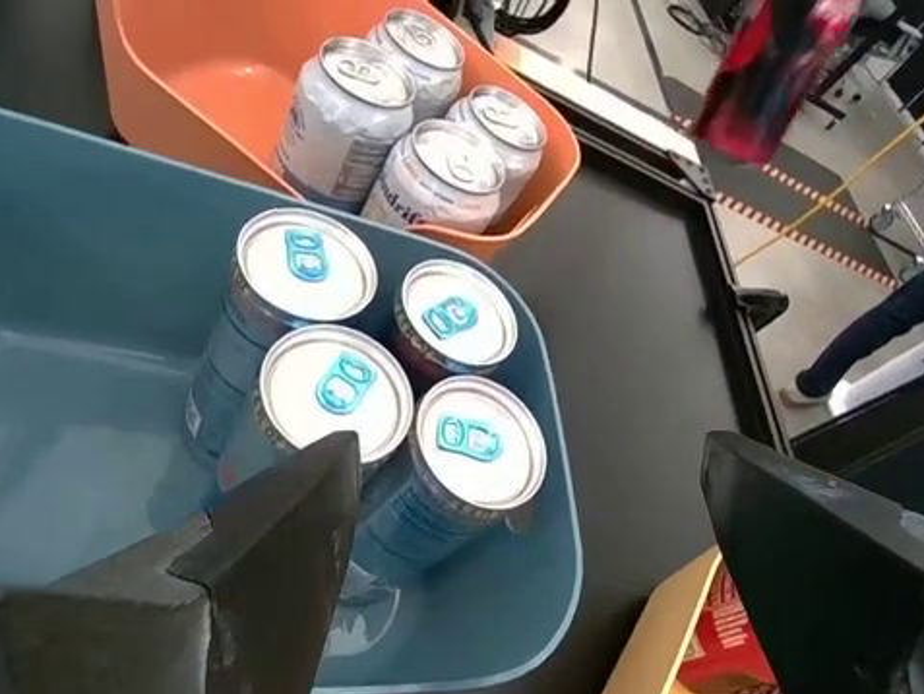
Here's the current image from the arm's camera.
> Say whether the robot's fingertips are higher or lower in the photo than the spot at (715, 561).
higher
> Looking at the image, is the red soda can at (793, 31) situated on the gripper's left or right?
right
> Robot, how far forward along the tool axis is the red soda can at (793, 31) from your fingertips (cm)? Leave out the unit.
34.5
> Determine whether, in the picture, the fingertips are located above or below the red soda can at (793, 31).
below
